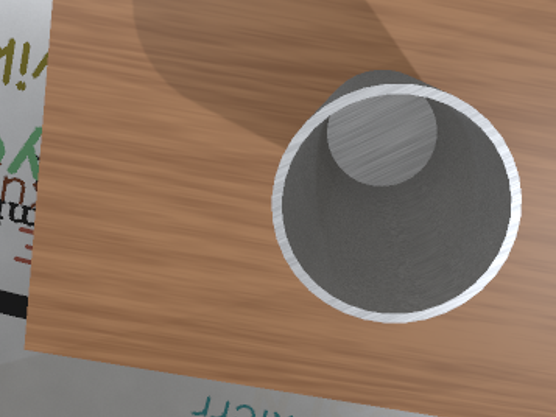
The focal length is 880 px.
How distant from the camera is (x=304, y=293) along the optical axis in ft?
1.289

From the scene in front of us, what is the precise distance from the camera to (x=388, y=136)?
14.41 inches

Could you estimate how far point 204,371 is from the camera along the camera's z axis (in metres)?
0.407

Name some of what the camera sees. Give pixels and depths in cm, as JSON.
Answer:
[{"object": "cup", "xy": [396, 199], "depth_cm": 35.5}]

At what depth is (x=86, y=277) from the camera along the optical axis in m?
0.398

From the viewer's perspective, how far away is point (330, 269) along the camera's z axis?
11.18 inches

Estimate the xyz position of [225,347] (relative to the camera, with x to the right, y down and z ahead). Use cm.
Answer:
(-2.4, 6.3, 40.3)

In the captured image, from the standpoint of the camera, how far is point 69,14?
1.201 feet

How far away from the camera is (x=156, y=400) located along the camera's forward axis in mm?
413

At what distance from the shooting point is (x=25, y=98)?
37.8 cm
